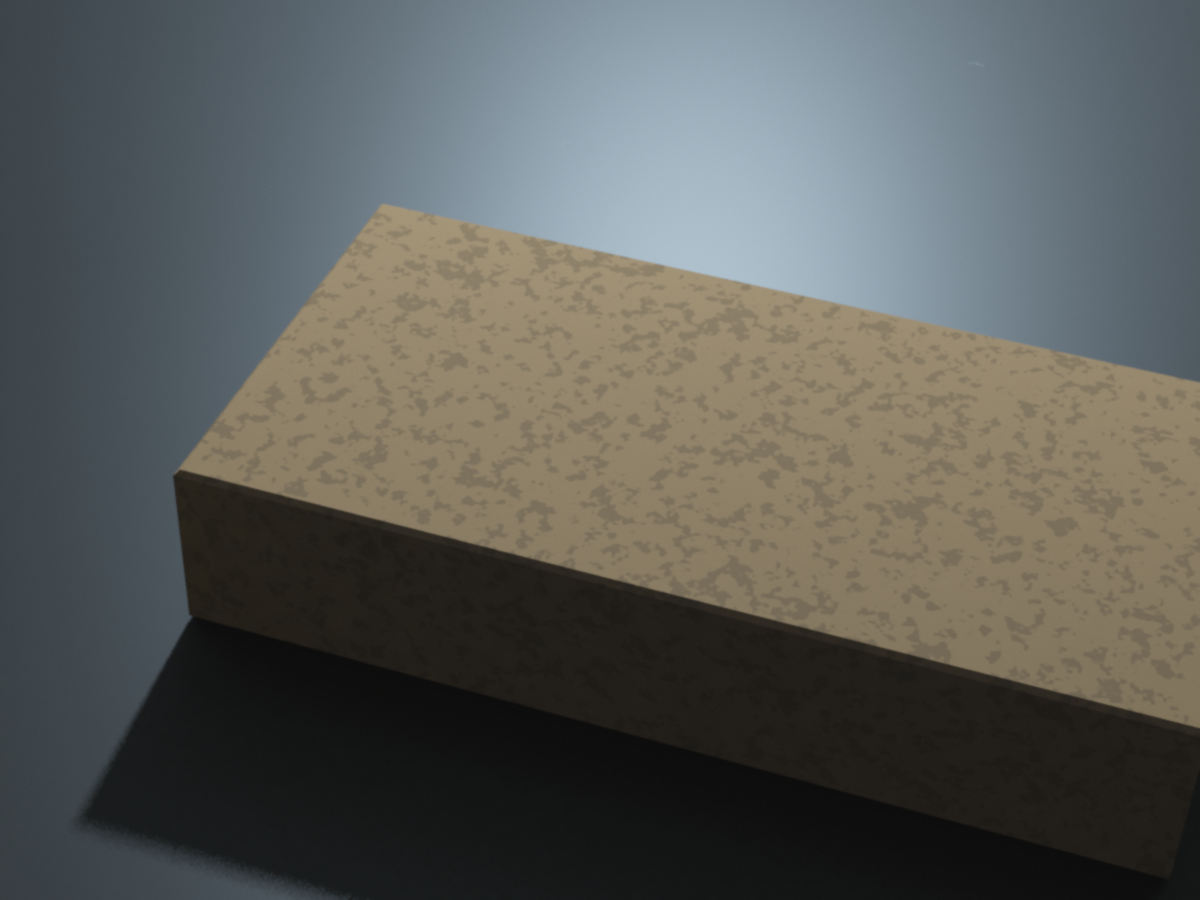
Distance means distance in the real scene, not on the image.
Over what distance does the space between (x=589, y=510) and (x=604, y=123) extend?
15.4 cm

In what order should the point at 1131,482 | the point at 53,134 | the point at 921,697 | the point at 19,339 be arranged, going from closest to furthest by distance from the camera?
1. the point at 921,697
2. the point at 1131,482
3. the point at 19,339
4. the point at 53,134

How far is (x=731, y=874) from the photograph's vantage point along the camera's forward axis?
1.049 feet

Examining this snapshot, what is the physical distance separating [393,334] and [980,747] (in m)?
0.11

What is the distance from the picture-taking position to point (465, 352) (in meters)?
0.36

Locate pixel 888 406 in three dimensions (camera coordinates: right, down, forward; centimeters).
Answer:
(4.3, -0.7, 35.3)

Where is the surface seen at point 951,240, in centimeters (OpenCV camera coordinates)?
(6.5, -3.9, 43.9)

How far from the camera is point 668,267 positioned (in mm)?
380

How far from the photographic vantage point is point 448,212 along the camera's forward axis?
442 millimetres

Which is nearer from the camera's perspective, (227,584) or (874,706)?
(874,706)

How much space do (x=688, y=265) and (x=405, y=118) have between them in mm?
73

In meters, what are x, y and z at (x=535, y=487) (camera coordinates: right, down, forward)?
(-0.009, 0.005, 0.336)

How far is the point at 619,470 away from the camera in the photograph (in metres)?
0.34

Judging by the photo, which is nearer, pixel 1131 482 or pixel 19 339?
pixel 1131 482

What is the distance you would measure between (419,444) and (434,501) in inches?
0.51

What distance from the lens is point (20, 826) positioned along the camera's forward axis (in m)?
0.32

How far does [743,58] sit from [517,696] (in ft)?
0.63

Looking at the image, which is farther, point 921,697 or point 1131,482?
point 1131,482

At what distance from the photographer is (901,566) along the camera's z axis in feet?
1.07

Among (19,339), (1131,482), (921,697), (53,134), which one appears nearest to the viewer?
(921,697)

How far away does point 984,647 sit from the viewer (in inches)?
12.34

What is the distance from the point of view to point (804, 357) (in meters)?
0.36

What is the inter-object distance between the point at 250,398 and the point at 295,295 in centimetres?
7.3
